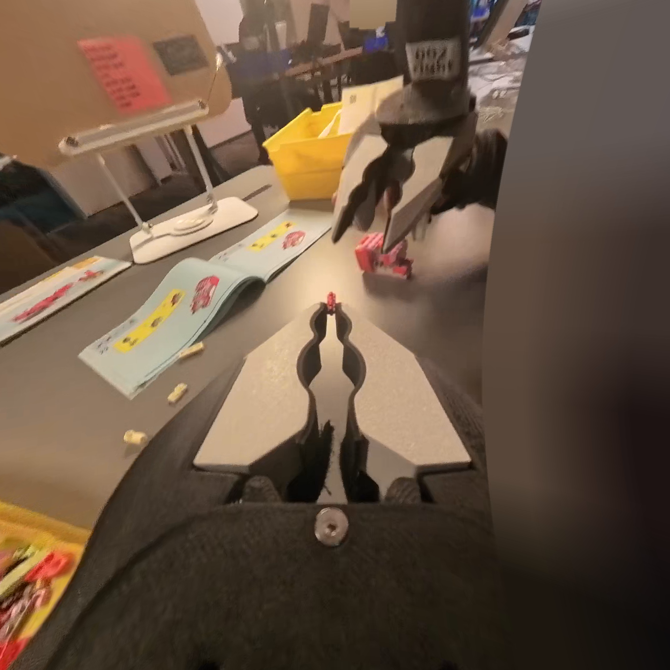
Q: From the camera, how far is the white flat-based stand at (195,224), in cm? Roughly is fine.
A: 51 cm
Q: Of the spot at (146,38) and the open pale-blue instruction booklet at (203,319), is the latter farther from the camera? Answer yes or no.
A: no
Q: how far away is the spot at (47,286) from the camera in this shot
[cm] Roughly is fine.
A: 45 cm
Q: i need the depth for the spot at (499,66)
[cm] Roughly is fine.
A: 112 cm
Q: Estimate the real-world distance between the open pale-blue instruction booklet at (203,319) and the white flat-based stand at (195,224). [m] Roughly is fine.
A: 0.29 m
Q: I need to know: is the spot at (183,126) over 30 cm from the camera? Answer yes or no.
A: yes
